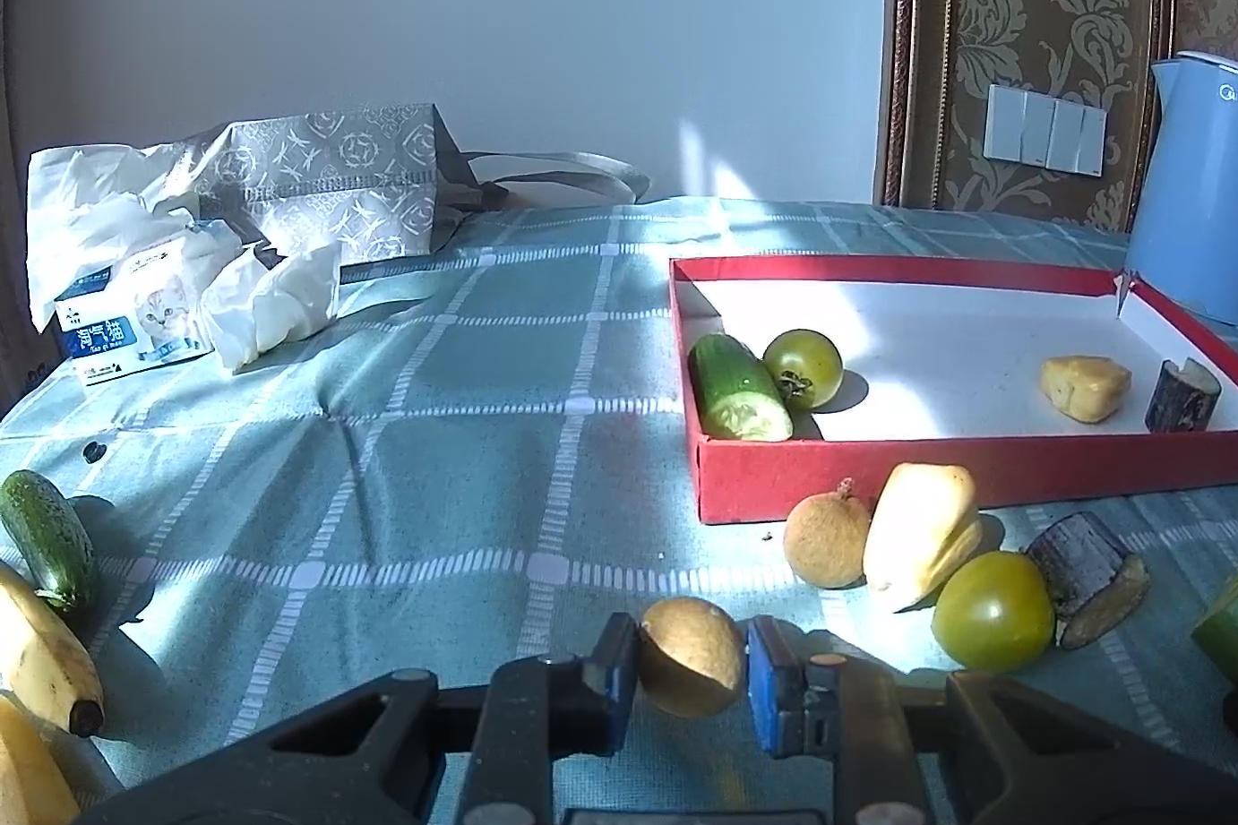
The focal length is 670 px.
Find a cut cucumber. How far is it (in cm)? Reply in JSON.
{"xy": [740, 389], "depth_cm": 23.5}
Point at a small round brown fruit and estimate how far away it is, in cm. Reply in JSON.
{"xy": [692, 657], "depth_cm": 13.4}
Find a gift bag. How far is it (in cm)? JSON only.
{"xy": [350, 176], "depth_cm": 42.4}
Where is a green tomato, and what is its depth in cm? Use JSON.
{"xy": [992, 611], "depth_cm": 16.3}
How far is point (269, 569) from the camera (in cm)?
20.3
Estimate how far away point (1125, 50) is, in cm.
57.1
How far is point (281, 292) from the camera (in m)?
0.322
